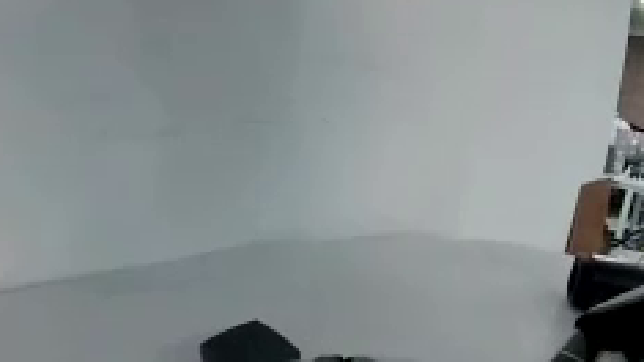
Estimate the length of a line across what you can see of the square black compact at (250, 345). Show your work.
Physical size ≈ 7.4 cm
Edges: (200, 356), (286, 338)
Size in pixels = √((286 - 200)² + (356 - 338)²) = 88 px
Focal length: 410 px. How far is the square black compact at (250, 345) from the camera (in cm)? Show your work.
Depth = focal length · physical size / size in pixels = 410 · 7.4 / 88 = 34.5 cm
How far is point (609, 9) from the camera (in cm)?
123.6
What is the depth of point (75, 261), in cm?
41.1
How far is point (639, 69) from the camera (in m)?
4.655
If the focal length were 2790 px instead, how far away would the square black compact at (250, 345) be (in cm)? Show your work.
Depth = focal length · physical size / size in pixels = 2790 · 7.4 / 88 = 234.6 cm
